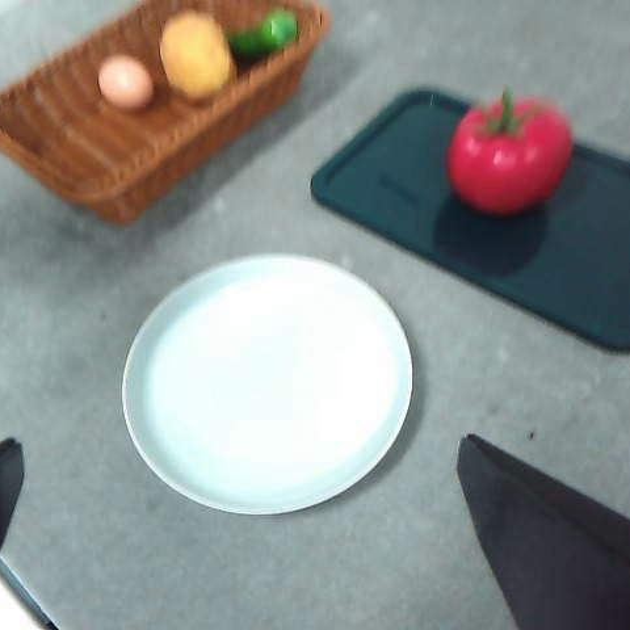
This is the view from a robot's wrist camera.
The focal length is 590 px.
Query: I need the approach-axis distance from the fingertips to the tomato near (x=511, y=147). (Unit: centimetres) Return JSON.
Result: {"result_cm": 29.9}
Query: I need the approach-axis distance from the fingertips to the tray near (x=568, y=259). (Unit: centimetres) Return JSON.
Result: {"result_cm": 28.8}
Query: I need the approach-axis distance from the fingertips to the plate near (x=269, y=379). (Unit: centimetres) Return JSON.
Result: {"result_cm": 24.5}
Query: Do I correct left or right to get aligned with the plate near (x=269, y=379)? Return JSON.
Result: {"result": "right"}
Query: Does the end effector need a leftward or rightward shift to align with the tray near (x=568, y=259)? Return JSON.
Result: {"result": "right"}
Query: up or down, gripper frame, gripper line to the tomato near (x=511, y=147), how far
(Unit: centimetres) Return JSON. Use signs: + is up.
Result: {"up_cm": 3.2}
